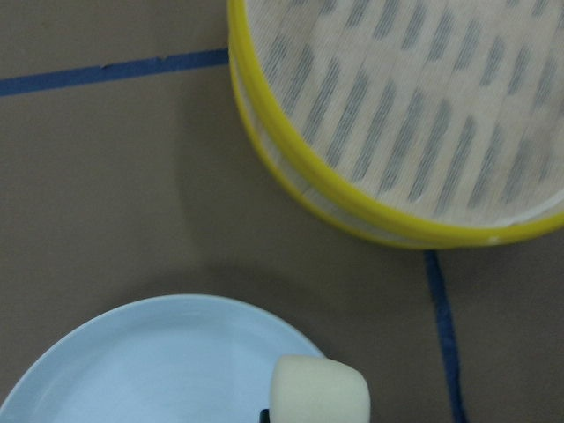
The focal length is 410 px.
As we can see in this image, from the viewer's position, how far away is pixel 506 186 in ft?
0.699

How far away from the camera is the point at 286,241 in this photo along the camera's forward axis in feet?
0.746

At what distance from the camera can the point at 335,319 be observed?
225mm

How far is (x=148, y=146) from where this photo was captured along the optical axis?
22.7 cm

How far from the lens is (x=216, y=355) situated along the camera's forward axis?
214 mm

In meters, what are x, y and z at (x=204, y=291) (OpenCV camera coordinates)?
(-0.042, 0.042, 0.221)

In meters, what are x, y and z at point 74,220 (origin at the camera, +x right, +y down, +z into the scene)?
(-0.112, 0.004, 0.220)

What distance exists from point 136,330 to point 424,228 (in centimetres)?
14.9

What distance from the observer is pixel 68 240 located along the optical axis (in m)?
0.219

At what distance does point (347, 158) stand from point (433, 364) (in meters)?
0.125

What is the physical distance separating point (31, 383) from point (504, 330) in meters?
0.249

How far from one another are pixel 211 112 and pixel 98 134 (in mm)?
63

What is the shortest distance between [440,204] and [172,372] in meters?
0.163

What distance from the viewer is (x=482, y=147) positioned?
0.217 meters

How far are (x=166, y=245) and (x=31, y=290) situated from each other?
0.240 feet

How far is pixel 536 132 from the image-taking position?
8.64 inches

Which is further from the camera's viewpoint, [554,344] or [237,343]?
[554,344]

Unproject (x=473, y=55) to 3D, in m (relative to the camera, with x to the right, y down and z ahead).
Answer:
(0.104, -0.086, 0.222)

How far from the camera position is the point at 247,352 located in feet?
0.702
